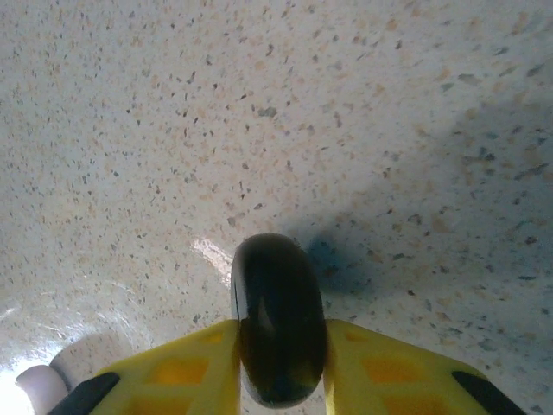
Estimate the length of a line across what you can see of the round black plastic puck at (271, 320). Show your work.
Real size: about 2.2 cm
Opposite edges: (239, 326), (323, 313)
Size in the image = sqrt((323 - 239)^2 + (326 - 313)^2) = 85 px
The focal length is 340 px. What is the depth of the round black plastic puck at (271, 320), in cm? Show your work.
Distance = focal length * real size / size in the image = 340 * 2.2 / 85 = 8.8 cm
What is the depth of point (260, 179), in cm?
12.5
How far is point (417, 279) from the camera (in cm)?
10.2
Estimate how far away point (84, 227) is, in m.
0.189
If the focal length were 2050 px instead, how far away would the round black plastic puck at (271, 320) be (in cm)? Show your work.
Distance = focal length * real size / size in the image = 2050 * 2.2 / 85 = 53.1 cm
